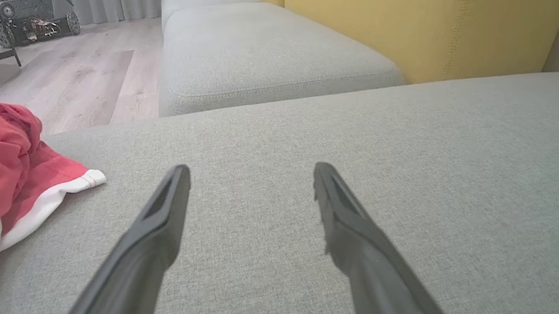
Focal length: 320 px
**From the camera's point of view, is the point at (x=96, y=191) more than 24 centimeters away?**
Yes

